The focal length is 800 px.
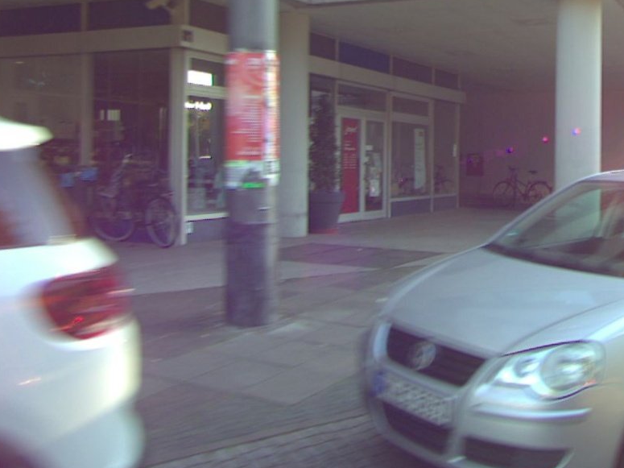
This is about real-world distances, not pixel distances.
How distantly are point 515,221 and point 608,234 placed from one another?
2.53ft

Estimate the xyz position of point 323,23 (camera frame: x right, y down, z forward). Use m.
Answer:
(0.21, -3.51, 13.83)

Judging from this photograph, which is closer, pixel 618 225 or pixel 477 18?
pixel 618 225

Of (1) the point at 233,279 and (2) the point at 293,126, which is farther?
(2) the point at 293,126

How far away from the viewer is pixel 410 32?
14.4 meters

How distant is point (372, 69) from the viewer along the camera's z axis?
53.0 ft

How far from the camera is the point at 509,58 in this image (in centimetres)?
1760

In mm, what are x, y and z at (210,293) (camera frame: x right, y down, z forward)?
(-904, 522, 7700)

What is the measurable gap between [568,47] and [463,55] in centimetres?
727

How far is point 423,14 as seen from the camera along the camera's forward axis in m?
12.5

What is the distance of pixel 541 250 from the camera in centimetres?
417

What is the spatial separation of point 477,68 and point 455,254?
53.8 ft

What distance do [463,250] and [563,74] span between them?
6683mm

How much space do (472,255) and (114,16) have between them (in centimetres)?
918

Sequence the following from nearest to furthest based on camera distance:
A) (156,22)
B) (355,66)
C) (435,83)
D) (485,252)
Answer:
(485,252) < (156,22) < (355,66) < (435,83)

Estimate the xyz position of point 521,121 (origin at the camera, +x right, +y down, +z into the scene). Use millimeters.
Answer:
(6959, -3560, 25698)

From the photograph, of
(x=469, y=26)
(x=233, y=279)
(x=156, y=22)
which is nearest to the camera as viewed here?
(x=233, y=279)

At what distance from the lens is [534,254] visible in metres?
4.16

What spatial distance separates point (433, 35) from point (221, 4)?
438cm

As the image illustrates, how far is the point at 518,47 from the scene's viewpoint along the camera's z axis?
15.9m

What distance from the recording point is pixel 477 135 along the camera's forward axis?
26722 millimetres

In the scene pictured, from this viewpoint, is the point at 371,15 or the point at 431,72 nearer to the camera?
the point at 371,15

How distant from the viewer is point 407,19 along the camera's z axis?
12.9m
